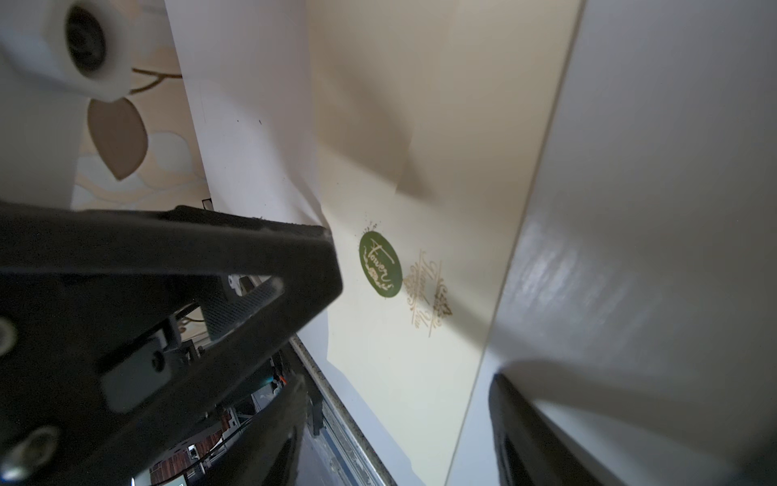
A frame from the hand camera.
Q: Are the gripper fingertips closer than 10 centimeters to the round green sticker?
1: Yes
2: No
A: 1
